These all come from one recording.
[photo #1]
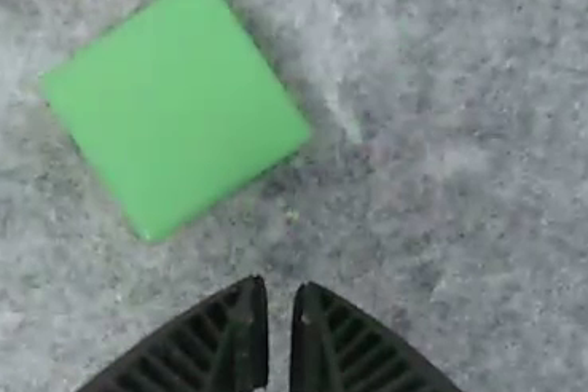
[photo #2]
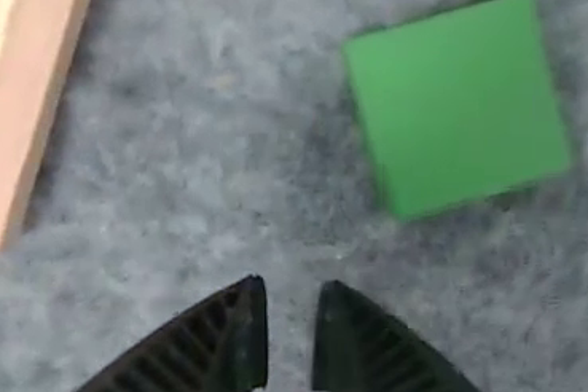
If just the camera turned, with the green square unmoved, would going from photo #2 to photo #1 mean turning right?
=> Yes.
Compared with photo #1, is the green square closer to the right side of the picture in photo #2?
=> Yes.
